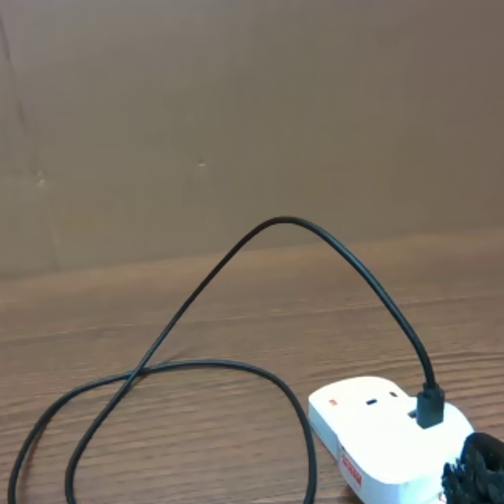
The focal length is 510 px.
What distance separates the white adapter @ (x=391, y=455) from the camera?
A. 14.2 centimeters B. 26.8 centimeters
B
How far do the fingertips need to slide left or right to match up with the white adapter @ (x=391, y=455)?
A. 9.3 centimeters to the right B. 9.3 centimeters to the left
A
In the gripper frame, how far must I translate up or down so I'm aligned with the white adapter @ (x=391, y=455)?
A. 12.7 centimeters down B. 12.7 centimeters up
A
